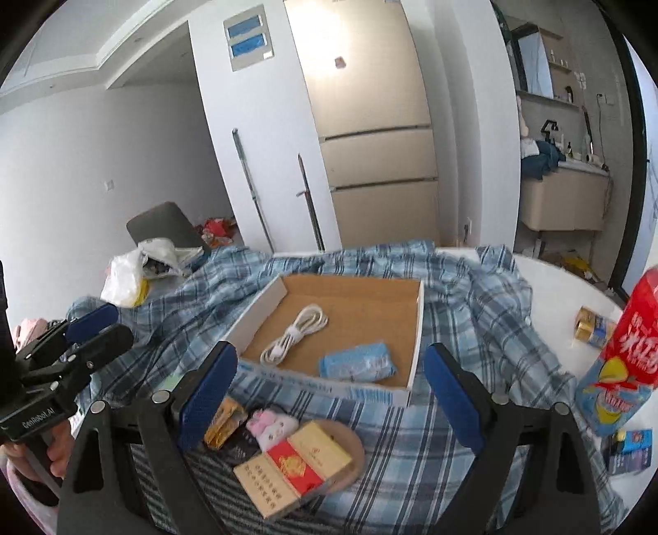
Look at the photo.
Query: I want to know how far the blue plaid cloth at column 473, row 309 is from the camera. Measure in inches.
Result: 12.0 in
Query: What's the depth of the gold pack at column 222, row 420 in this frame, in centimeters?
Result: 20.9 cm
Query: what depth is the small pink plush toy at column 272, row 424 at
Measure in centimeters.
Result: 20.1 cm
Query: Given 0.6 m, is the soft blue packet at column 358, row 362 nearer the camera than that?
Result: yes
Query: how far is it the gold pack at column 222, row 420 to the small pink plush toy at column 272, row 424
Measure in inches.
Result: 2.2 in
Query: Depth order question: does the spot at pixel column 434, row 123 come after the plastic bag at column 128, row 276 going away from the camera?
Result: yes
